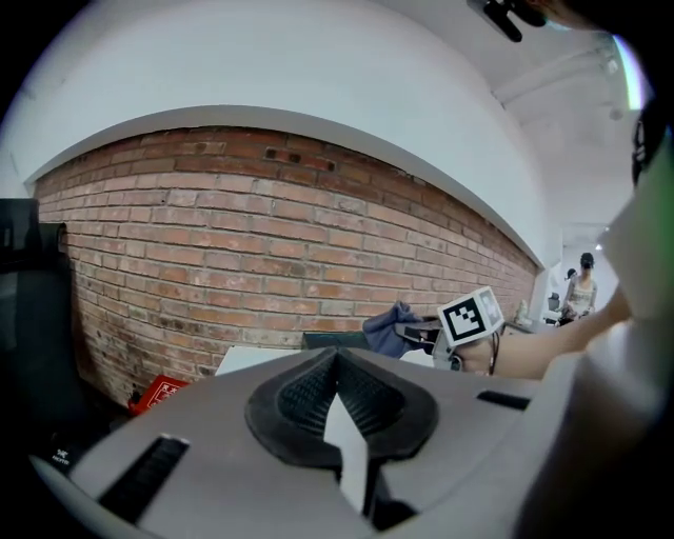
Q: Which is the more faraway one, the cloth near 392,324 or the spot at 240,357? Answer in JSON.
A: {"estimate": "spot at 240,357"}
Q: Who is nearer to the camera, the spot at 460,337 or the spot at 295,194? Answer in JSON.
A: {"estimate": "spot at 460,337"}
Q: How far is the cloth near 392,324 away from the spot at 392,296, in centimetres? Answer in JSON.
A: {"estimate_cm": 27.2}
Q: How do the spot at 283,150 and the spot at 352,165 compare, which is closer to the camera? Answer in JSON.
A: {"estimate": "spot at 283,150"}
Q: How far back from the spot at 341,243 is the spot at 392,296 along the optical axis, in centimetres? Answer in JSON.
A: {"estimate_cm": 7.8}
